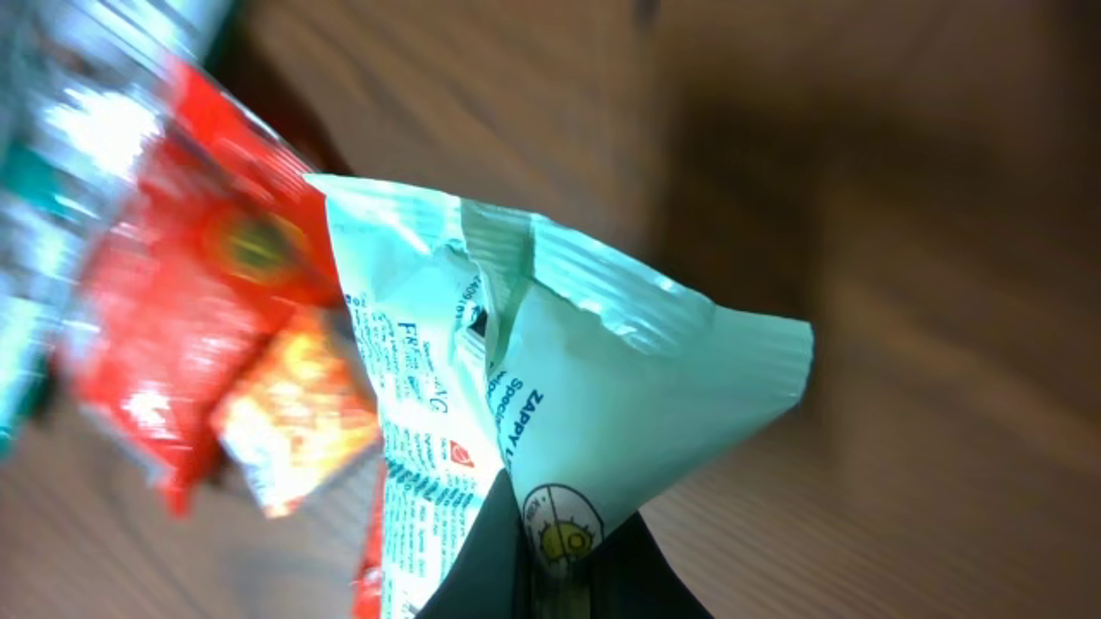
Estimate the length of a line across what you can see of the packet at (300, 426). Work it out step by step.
True span ≈ 5.1 cm
Endpoints: (259, 359), (331, 476)
Apparent span = √((331 - 259)² + (476 - 359)²) = 137 px
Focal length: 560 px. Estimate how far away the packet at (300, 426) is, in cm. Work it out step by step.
Distance = focal length × true span / apparent span = 560 × 5.1 / 137 = 20.8 cm
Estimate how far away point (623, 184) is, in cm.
19.8
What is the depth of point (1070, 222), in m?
0.166
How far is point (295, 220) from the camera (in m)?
0.211
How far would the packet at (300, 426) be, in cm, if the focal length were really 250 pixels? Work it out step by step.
Distance = focal length × true span / apparent span = 250 × 5.1 / 137 = 9.3 cm
